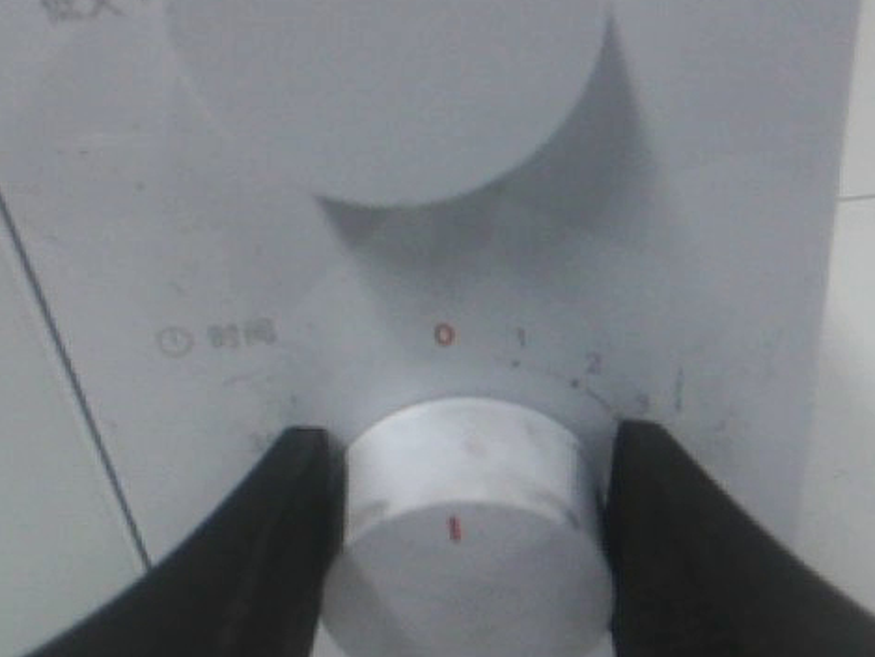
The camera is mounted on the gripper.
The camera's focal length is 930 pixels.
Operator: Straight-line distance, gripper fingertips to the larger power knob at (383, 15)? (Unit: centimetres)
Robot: 6.7 cm away.
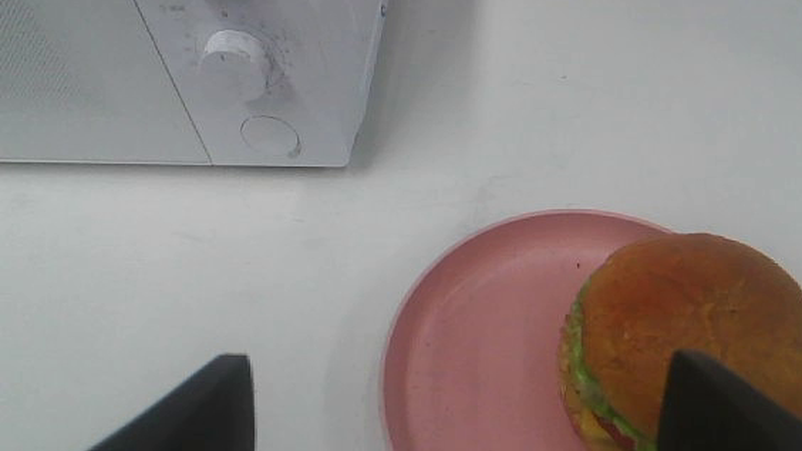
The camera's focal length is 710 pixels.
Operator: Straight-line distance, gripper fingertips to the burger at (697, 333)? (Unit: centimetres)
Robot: 19.3 cm away.
